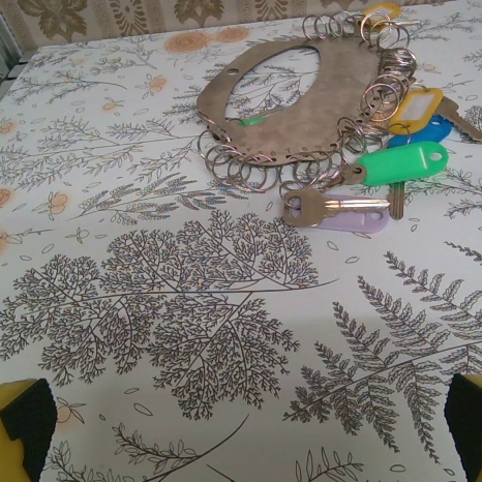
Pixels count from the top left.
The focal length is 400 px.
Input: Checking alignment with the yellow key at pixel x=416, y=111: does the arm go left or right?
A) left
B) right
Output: B) right
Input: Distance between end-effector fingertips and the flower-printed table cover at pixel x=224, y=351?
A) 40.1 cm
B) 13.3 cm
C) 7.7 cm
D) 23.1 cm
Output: C) 7.7 cm
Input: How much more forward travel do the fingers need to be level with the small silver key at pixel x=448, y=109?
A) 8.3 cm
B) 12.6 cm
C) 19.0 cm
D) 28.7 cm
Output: C) 19.0 cm
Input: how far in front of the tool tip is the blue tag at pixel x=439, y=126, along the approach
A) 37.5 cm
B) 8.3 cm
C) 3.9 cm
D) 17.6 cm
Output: D) 17.6 cm
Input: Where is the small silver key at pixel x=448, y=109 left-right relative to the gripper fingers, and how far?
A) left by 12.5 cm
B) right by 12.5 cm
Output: B) right by 12.5 cm
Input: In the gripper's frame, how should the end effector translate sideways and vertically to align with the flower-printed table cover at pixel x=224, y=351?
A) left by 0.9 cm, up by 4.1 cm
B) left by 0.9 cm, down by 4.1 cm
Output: B) left by 0.9 cm, down by 4.1 cm
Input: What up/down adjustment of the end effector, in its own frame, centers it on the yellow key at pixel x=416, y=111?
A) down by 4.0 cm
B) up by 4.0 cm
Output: B) up by 4.0 cm
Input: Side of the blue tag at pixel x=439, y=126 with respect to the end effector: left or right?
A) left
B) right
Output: B) right
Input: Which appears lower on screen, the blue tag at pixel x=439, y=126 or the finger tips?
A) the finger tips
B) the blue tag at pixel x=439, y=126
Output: A) the finger tips
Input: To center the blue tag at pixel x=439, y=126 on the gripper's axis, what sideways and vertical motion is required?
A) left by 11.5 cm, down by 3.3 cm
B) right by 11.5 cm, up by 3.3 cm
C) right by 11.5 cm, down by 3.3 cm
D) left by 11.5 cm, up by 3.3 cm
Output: B) right by 11.5 cm, up by 3.3 cm
